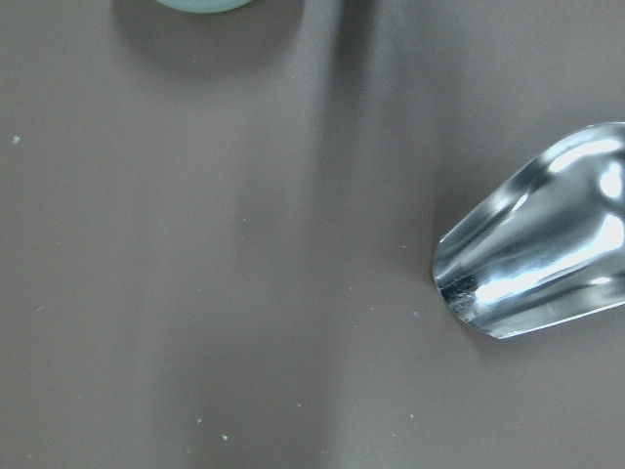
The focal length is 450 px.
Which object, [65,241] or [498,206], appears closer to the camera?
[498,206]

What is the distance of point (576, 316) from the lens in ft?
0.874

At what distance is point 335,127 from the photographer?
30.0cm

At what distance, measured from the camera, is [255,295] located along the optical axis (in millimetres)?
293

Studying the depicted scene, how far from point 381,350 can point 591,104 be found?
0.694ft

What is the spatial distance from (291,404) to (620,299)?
20.4 centimetres

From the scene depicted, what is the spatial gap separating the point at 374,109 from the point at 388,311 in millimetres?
133

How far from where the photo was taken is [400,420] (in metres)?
0.283

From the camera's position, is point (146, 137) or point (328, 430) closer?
point (328, 430)

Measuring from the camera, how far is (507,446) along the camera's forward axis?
279mm

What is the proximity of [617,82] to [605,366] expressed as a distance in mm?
184

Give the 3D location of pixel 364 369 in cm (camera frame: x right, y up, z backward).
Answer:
(3.3, -8.7, -28.6)

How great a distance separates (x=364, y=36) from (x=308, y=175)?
0.338ft

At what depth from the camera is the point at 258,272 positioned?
0.966ft

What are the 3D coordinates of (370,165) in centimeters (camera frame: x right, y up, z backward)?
(3.8, 4.4, -29.7)

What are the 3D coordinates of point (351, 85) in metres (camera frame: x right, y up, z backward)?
(0.026, 0.099, -0.303)

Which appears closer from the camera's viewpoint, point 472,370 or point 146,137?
point 472,370

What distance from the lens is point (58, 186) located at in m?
0.306

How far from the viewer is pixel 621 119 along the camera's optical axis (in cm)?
29.3

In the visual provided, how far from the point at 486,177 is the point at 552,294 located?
83 millimetres

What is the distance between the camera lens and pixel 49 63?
31.5 cm
